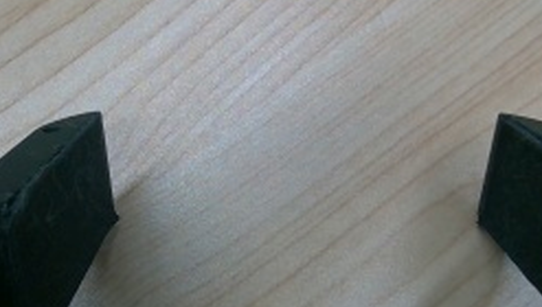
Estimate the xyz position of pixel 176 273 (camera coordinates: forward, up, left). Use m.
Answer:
(0.095, -0.024, 0.019)

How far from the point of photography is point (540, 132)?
7.9cm

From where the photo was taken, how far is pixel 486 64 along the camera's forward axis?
0.12m

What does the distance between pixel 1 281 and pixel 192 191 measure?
0.05m

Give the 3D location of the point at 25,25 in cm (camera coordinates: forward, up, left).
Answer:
(12.0, 3.2, 6.2)

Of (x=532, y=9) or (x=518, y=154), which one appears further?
(x=532, y=9)

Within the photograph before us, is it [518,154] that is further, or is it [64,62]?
[64,62]

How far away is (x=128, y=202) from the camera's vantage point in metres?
0.10

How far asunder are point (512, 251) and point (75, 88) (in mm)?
99

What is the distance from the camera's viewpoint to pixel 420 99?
0.11 metres

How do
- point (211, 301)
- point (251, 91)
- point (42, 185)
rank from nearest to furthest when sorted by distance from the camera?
point (42, 185) → point (211, 301) → point (251, 91)

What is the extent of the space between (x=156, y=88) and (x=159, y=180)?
2.3 cm

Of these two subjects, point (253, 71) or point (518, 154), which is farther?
point (253, 71)

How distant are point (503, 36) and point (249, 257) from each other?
0.09m

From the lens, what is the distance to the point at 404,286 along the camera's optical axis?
0.10 m

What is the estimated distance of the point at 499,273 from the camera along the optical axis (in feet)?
0.32

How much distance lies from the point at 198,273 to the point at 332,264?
0.03 m

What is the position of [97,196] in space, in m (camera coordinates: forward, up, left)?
(0.083, -0.007, 0.030)

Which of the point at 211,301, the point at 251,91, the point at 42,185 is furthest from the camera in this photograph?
the point at 251,91

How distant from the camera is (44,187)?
0.214 ft

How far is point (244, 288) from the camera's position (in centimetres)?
9.4

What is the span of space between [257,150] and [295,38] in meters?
0.03

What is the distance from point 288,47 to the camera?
0.12 m
